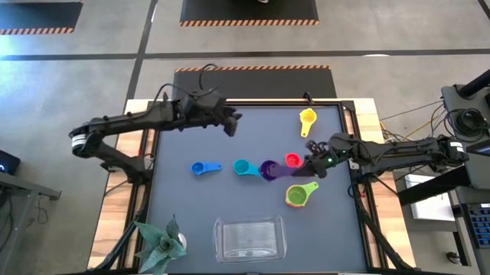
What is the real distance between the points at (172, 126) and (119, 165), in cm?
30.9
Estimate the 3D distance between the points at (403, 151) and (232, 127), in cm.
52.6
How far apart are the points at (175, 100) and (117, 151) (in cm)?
30.3
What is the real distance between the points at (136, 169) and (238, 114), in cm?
43.0
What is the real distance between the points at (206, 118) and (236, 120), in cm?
9.2
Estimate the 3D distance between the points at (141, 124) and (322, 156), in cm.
57.0
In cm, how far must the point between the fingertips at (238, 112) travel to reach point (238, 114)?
3.1
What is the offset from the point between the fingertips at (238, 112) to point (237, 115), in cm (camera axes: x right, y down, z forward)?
-0.2, 1.3, -3.0
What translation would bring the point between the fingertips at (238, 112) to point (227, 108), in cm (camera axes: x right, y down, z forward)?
-3.6, -1.4, -1.6
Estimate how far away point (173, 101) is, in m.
0.702
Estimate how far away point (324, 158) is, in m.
0.807
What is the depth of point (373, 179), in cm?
91.5
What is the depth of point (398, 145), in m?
0.754
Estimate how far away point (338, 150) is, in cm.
76.0
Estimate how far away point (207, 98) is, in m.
0.674
